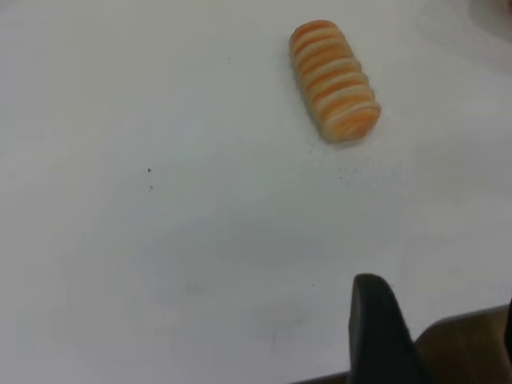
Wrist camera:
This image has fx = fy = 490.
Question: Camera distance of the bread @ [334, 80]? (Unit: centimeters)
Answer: Close to 47.1 cm.

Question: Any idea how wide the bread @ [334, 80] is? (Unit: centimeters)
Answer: That'd be about 6.3 cm.

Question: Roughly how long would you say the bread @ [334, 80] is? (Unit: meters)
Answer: About 0.133 m.

